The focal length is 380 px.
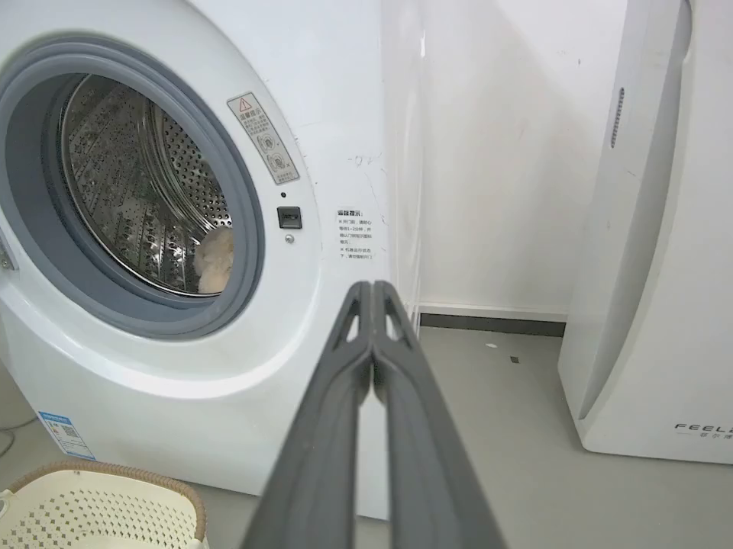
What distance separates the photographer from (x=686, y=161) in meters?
0.396

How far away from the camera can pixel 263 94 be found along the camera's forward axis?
31.2 centimetres

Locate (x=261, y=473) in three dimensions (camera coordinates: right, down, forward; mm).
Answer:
(-155, 294, 551)

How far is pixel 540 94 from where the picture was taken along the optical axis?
676 millimetres

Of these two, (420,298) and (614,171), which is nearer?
(614,171)

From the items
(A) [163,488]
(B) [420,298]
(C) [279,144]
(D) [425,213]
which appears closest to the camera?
(C) [279,144]

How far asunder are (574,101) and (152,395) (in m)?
0.839

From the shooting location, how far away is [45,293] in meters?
0.495

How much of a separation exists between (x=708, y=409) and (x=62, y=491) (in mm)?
935

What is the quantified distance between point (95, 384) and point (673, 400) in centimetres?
83.5

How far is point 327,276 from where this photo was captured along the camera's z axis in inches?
14.19

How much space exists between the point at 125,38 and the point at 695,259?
63.5 centimetres

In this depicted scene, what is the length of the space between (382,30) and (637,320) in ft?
1.594

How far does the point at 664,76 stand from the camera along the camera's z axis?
0.392 metres

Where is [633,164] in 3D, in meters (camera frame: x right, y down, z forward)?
(0.338, -0.140, 0.469)

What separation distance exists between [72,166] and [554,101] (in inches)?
30.80

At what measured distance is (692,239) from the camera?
1.391 feet

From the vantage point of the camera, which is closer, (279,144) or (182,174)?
(279,144)

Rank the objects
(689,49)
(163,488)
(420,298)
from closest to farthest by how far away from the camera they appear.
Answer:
(689,49), (163,488), (420,298)

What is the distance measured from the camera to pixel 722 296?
0.444 metres

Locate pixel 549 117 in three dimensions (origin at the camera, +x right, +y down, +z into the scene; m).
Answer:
(0.339, -0.292, 0.691)

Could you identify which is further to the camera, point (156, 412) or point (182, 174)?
point (182, 174)

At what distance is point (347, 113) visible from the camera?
29.0 cm
